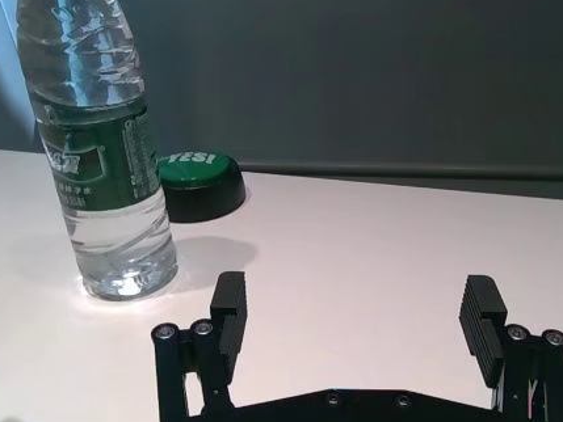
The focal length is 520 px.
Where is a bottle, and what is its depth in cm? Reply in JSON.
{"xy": [79, 62], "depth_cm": 25.9}
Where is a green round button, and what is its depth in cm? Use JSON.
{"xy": [188, 169], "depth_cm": 42.7}
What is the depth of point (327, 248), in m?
0.39
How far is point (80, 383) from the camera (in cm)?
27.3
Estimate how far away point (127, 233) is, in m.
0.31
